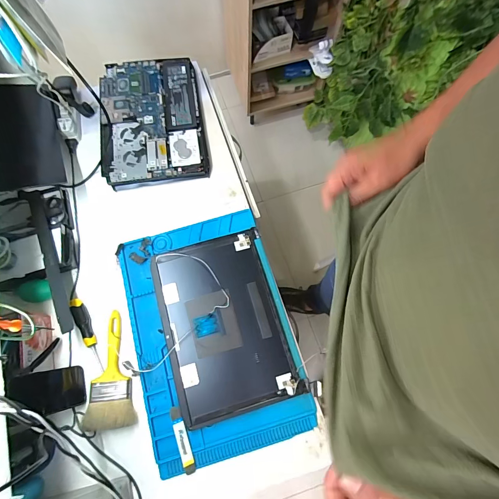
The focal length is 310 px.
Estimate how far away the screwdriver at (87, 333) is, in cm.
63.1
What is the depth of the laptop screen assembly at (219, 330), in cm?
64.8
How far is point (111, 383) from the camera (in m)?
0.597
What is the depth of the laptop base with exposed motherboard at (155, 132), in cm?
80.0
